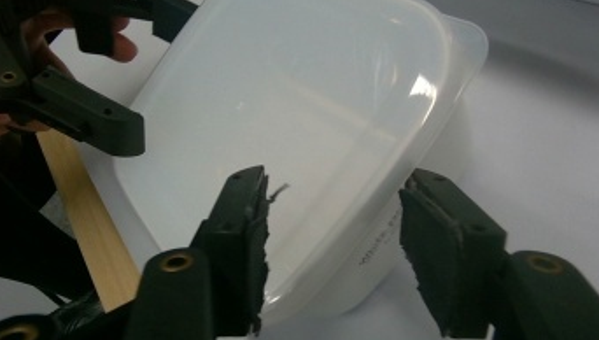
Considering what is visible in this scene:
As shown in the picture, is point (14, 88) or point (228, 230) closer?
point (228, 230)

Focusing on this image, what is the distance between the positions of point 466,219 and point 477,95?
4.71 inches

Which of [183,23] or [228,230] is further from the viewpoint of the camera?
[183,23]

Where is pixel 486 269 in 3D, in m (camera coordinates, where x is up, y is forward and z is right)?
(-0.017, 0.066, 0.033)

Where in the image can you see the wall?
[370, 237]

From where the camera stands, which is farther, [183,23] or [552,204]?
[183,23]

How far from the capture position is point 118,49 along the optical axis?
0.220 metres

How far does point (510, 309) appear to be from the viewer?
62mm

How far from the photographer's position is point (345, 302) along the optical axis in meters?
0.153

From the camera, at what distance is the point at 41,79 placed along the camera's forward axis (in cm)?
14.0

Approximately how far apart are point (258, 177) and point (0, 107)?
11.5 centimetres

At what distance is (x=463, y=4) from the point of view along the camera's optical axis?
194 millimetres

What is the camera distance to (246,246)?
6.9cm

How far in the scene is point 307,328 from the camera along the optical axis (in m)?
0.162

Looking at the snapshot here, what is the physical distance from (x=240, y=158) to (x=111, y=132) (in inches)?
1.86

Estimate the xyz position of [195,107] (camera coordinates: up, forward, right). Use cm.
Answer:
(2.6, 16.2, -4.4)

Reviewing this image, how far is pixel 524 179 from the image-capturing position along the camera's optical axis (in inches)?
5.78

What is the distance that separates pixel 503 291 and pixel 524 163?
0.104 metres
